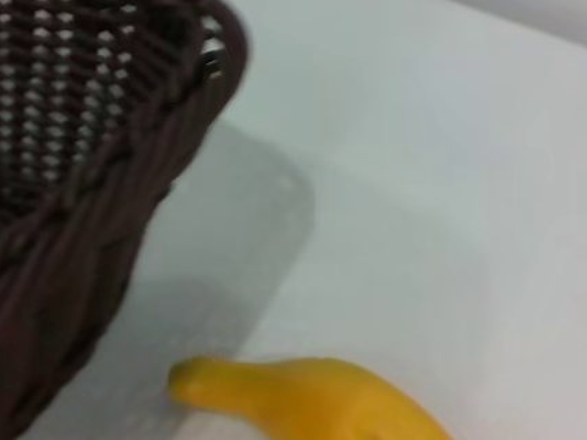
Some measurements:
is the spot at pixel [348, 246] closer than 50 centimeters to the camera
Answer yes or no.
Yes.
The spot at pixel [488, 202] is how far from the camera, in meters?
~0.367 meters.
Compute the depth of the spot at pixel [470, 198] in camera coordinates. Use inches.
~14.5 inches.
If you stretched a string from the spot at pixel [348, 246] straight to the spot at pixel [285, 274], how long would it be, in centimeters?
~3.0 centimeters.
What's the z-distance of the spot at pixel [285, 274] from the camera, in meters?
~0.336 meters.
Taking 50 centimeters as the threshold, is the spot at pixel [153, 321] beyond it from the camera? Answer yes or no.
No.
